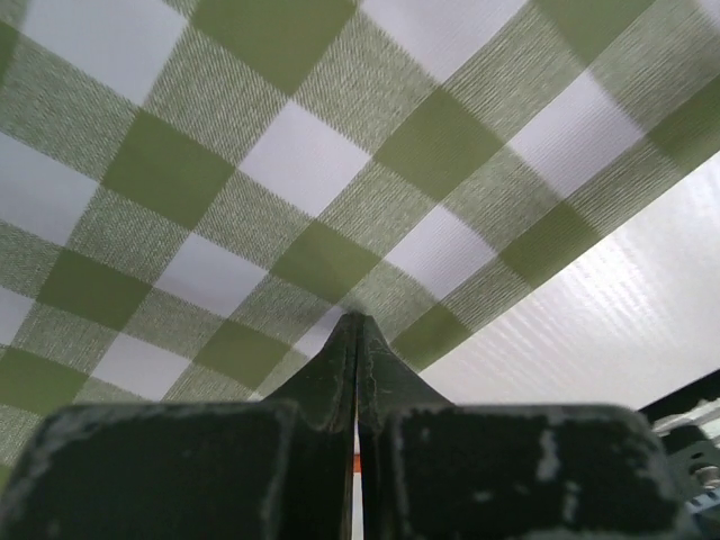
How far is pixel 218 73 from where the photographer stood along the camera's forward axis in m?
0.099

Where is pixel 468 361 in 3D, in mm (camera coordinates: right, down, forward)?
(42, 36, 173)

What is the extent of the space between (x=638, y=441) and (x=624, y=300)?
0.152 meters

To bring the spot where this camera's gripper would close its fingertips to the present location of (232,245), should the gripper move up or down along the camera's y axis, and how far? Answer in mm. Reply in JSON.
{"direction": "up", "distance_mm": 26}

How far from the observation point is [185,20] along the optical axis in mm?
92

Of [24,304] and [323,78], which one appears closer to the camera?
[323,78]

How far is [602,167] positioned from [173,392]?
0.161 metres

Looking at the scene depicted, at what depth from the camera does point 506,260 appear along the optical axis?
5.41 inches

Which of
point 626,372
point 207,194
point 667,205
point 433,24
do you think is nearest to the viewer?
point 433,24

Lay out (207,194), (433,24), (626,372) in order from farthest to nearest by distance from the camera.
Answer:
(626,372) > (207,194) > (433,24)

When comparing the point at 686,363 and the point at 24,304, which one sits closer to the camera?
the point at 24,304

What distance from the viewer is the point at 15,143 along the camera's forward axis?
0.103 metres

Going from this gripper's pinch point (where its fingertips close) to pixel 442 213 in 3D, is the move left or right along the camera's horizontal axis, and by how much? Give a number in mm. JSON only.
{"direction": "right", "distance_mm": 25}

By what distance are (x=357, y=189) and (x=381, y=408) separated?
65 millimetres

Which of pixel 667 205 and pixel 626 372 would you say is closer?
pixel 667 205

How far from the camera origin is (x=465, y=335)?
0.156 m

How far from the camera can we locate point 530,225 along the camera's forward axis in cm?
13.0

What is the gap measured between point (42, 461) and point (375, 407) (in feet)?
0.164

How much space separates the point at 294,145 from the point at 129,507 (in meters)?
0.094

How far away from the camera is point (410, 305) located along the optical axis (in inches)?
5.75

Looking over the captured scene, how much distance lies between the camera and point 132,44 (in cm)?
9.4

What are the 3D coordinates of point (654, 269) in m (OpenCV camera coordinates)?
(0.103, 0.000, 0.154)

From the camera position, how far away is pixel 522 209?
0.416 feet

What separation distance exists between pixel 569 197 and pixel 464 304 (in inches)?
1.83

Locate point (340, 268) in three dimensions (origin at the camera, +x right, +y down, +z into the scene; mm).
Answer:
(-7, -1, 136)

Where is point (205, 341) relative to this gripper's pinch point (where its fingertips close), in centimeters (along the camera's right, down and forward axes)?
(-5.2, 0.6, 0.0)

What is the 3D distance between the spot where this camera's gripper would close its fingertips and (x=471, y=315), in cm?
4.0
